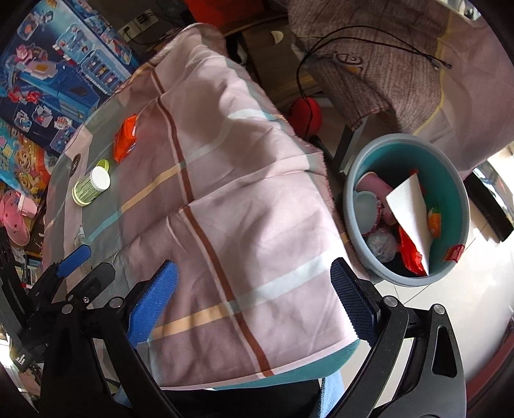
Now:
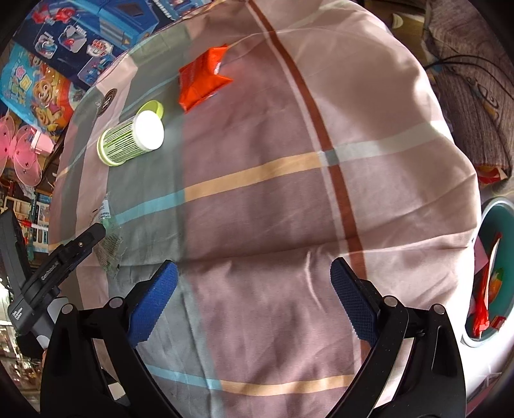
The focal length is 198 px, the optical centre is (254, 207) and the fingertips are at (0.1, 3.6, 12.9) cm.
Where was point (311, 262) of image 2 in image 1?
[169, 220]
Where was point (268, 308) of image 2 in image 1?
[161, 259]
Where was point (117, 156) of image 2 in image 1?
[85, 197]
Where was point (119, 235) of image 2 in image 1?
[91, 248]
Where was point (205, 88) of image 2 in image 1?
[124, 146]
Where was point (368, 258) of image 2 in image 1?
[192, 208]
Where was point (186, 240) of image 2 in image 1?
[123, 235]
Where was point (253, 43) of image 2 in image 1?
[151, 107]
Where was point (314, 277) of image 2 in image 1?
[173, 229]
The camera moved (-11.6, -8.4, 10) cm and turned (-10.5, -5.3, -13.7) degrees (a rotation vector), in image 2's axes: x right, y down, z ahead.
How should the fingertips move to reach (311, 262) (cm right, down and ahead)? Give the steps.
Match in image 1: (169, 220)
Lens distortion: too large to triangulate
Estimated depth ≈ 12.9 cm
Right of the camera ≈ 3.9 cm
Down from the camera ≈ 3.8 cm
Offset = (right, down, depth) − fingertips = (3.9, 3.8, 12.9) − (0.1, 3.6, 12.9) = (3.8, 0.2, 0.0) cm
If I closed now, would that point be between the fingertips? maybe
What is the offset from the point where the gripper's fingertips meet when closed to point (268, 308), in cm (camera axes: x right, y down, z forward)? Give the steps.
Match in image 1: (161, 259)
Lens distortion: noticeable, but triangulation still works here
Corrected for the turn = (161, 259) rotated by (10.5, 5.3, 13.7) degrees = (179, 201)
Shift in y = 201 − 308 = -107 px
Pixels from centre = 201 − 207 = -6 px
Depth = (focal length × move down − pixels from centre × move ahead) ÷ shift = (198 × (-8.4) − (-6) × 10) ÷ (-107) = (-1663.2 − (-60)) ÷ (-107) = -1603.2 ÷ (-107) = 15.0 cm
Right of the camera ≈ 1.2 cm
Down from the camera ≈ 8.5 cm
Offset = (right, down, depth) − fingertips = (1.2, 8.5, 15.0) − (0.1, 3.6, 12.9) = (1.1, 4.9, 2.1) cm
If I closed now, would that point be between the fingertips? no
